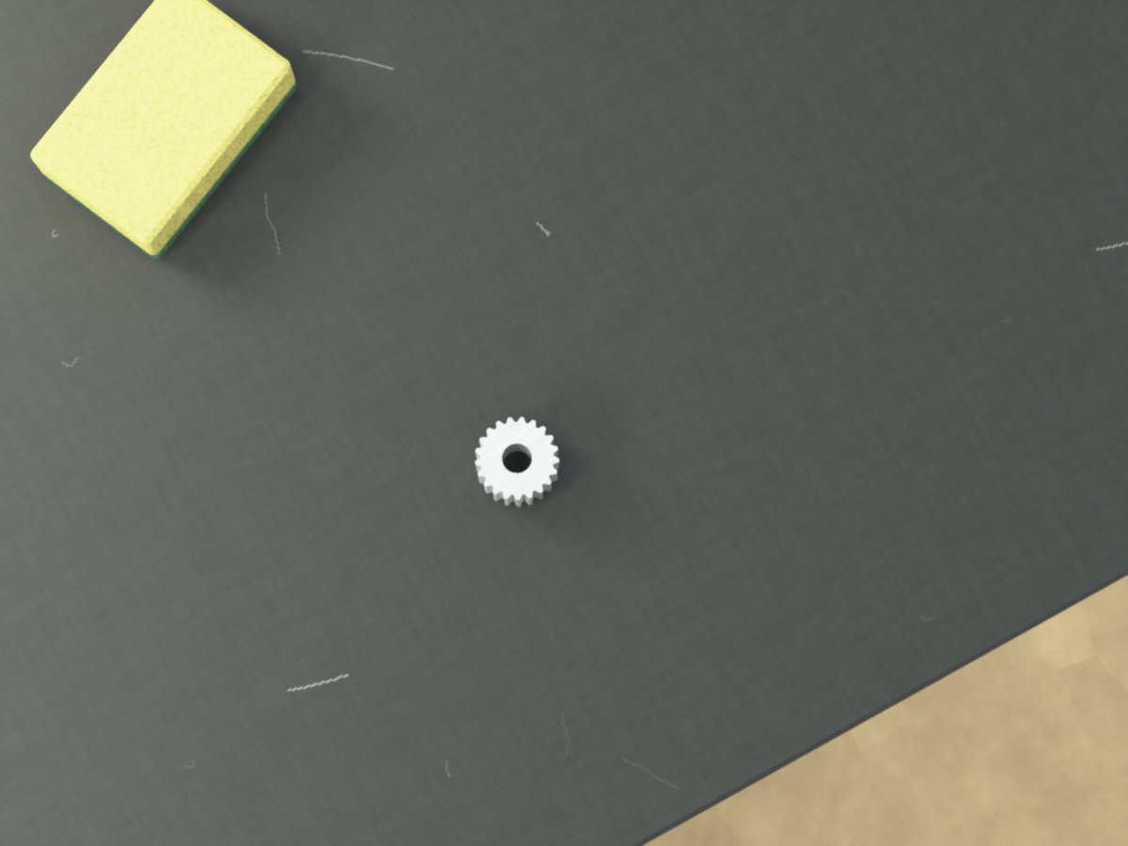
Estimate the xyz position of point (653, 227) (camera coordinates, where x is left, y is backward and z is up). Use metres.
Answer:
(-0.034, -1.003, 0.075)

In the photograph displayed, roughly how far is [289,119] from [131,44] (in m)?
0.067

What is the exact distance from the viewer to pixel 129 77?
3.221 feet

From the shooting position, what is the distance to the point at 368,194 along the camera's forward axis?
1.004 metres

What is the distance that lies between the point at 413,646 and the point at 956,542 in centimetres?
20.8

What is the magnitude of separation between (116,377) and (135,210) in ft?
0.215

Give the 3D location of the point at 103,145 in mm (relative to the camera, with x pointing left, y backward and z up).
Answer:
(172, -978, 104)

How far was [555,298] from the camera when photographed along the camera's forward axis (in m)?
0.998

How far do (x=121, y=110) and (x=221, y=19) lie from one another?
0.167ft

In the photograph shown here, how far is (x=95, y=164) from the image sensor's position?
976 millimetres

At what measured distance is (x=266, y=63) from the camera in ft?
3.225

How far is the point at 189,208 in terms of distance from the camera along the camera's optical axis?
0.989 meters

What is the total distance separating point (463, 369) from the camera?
0.994 meters

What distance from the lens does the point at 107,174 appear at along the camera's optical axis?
97.6 centimetres
